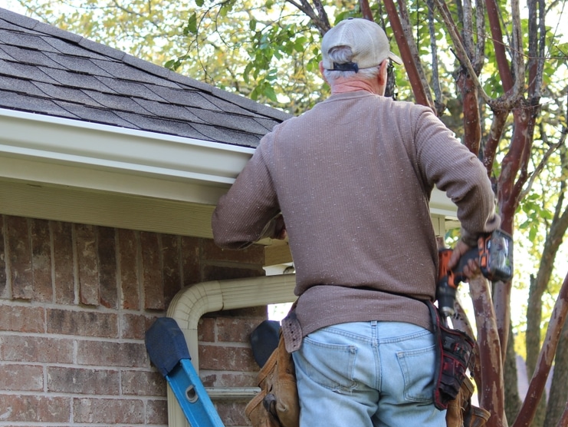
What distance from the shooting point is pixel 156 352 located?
672 centimetres

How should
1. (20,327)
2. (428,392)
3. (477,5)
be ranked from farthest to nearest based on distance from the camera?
(477,5) > (20,327) > (428,392)

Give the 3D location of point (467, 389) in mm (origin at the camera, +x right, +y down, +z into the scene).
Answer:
(589, 563, 5635)

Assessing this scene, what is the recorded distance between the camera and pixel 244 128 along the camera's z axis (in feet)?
23.7

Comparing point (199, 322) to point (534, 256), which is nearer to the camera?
point (199, 322)

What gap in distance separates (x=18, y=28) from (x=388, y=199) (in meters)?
2.84

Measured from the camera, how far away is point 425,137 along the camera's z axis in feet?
17.7

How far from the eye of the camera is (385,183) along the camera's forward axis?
17.7ft

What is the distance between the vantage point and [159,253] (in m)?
7.05

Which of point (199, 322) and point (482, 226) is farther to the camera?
point (199, 322)

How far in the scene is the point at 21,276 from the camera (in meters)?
6.35

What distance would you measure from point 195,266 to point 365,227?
1984mm

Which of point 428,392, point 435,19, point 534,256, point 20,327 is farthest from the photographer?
point 534,256

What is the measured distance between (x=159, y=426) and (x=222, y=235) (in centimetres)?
106

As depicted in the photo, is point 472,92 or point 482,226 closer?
point 482,226

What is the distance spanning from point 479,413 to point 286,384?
0.90 m

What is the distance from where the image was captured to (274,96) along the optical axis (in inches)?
504

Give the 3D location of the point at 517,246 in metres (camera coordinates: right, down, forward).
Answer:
(3.01, 0.42, 22.66)

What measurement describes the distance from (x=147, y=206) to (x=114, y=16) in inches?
700

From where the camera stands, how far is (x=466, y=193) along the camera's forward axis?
17.1 ft

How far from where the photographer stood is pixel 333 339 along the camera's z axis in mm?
5192

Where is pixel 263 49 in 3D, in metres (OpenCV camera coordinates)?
(-0.16, -1.29, 13.82)

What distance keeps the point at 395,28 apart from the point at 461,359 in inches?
182
